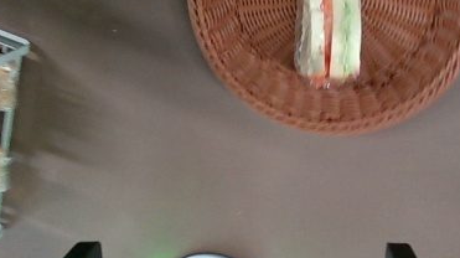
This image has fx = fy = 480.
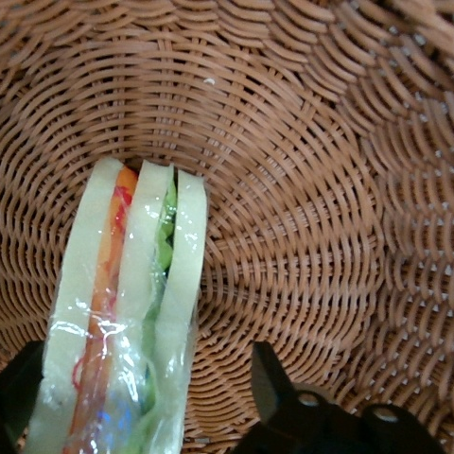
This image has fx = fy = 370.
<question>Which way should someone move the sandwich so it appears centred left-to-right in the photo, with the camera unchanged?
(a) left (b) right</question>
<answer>(b)</answer>
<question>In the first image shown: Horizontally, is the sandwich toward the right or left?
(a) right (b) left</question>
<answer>(a)</answer>
